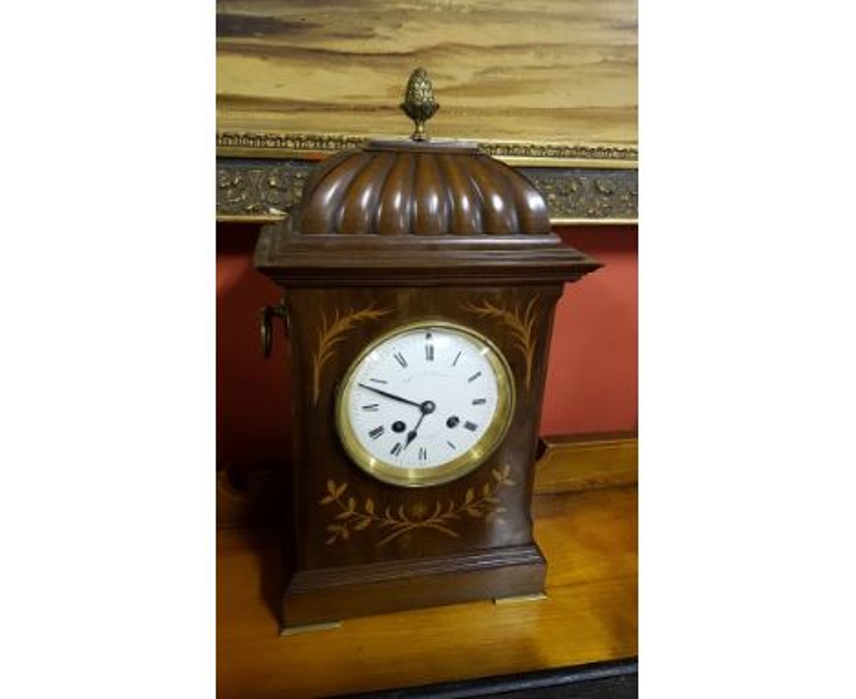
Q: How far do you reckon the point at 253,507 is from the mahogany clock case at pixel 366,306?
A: ~10.8 inches
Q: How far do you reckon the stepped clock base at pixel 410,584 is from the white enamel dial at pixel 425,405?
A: ~5.6 inches
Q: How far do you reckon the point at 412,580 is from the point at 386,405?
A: ~5.6 inches
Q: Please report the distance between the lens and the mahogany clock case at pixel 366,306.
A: Roughly 25.2 inches from the viewpoint.
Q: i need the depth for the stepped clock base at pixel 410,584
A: 27.9 inches.
